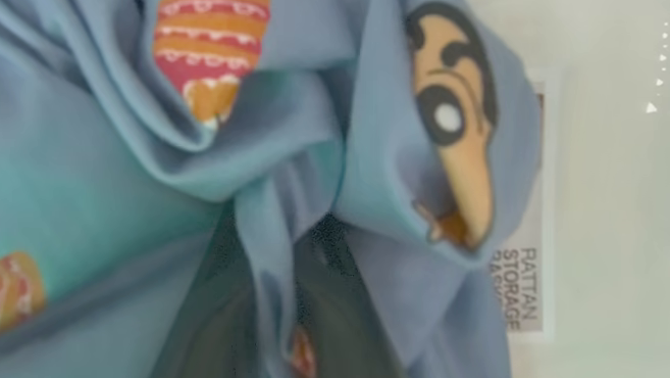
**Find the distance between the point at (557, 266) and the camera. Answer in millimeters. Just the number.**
113

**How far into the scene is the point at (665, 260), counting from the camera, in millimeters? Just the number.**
110

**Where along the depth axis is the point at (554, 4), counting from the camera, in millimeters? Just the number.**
93

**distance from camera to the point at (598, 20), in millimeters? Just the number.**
94

